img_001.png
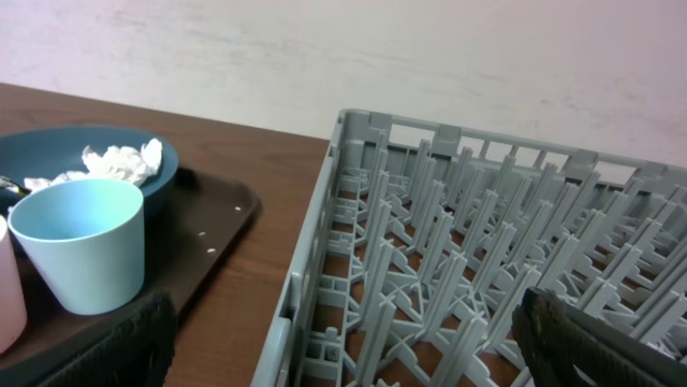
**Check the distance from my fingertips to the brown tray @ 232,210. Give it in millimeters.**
Approx. 329 millimetres.

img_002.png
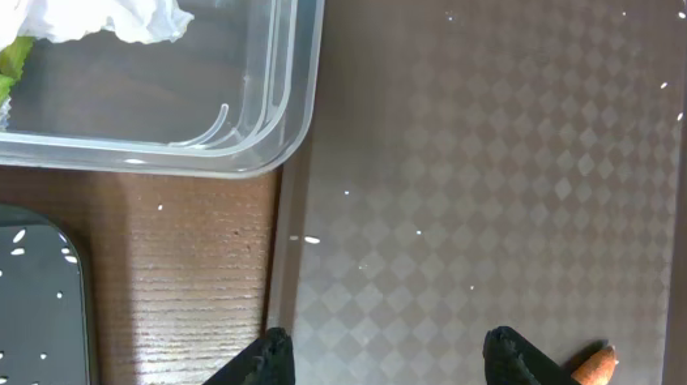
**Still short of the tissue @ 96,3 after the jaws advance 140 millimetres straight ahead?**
No.

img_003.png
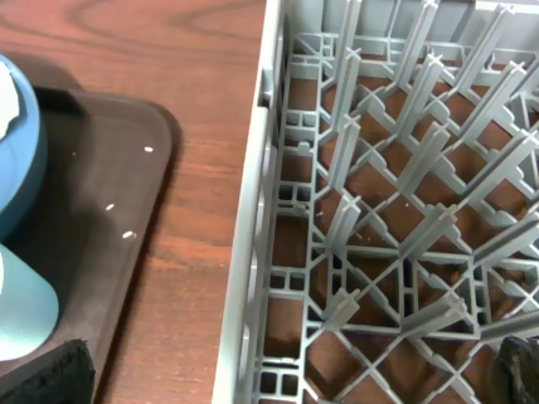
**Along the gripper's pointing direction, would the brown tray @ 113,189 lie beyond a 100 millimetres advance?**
Yes.

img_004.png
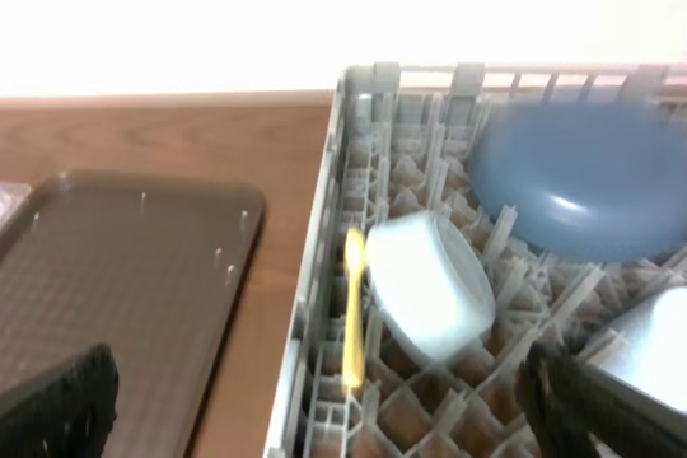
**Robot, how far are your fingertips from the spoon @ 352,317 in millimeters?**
Approx. 271 millimetres.

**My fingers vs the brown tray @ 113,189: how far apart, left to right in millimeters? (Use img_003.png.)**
Left 136 millimetres.

